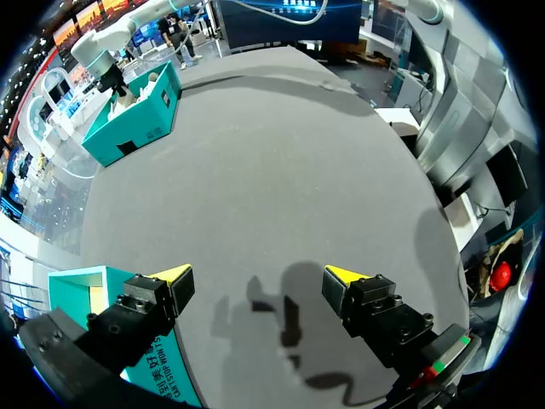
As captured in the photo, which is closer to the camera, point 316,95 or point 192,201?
point 192,201

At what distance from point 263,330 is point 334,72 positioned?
2.90m

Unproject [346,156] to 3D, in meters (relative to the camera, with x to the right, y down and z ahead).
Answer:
(0.173, -0.100, 0.352)

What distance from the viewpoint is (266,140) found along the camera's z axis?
39.0 centimetres

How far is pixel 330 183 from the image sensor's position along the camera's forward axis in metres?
0.33

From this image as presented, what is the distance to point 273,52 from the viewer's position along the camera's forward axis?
69.6cm

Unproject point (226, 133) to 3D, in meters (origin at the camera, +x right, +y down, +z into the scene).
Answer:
(-0.095, -0.172, 0.414)

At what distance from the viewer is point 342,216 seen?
0.29m

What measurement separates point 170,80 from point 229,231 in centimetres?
59.4

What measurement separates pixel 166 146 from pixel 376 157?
0.53 metres

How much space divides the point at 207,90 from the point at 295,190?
1.688ft

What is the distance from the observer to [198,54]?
10.030ft

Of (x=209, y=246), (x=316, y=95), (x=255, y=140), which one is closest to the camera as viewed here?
(x=209, y=246)

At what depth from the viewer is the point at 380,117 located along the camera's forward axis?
0.41 metres

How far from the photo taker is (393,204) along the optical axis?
29.3 centimetres

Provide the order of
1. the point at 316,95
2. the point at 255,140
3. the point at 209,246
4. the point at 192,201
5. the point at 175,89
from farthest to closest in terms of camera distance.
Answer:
the point at 175,89
the point at 316,95
the point at 255,140
the point at 192,201
the point at 209,246

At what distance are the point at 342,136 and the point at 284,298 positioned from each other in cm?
36.3

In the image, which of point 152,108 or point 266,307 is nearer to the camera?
point 266,307

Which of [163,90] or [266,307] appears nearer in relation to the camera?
[266,307]

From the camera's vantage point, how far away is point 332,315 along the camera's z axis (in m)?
0.23

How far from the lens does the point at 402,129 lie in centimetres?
67.4

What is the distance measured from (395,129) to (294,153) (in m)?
0.72

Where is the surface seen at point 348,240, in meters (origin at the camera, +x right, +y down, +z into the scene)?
(0.139, 0.063, 0.276)
